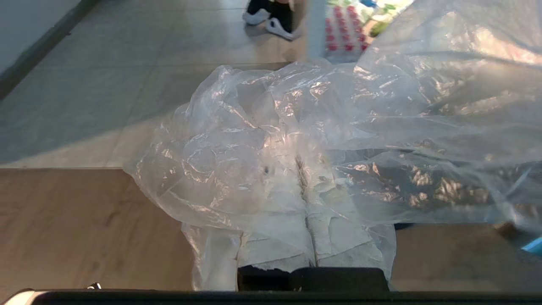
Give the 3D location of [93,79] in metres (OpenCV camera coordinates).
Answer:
(-0.852, -0.359, 1.298)

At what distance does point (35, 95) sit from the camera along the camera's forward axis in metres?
1.225

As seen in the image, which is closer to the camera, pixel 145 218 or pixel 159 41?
pixel 145 218

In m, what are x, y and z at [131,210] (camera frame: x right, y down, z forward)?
(-0.438, 0.178, 0.854)

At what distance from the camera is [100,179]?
0.928m

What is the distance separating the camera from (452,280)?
0.703m

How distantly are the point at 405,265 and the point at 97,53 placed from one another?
66.51 inches

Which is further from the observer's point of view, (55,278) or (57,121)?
(57,121)

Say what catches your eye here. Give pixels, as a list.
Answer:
- trash bag (297, 126)

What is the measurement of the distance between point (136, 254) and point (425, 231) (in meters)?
0.831

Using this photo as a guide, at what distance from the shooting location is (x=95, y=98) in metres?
1.208

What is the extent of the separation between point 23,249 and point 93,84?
77.9cm

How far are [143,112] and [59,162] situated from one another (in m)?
0.345

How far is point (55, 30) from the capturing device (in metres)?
1.505

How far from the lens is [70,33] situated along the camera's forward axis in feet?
5.218

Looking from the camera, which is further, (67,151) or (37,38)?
(37,38)

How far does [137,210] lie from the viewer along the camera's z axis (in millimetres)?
854

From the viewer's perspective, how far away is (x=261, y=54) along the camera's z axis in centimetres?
139.2
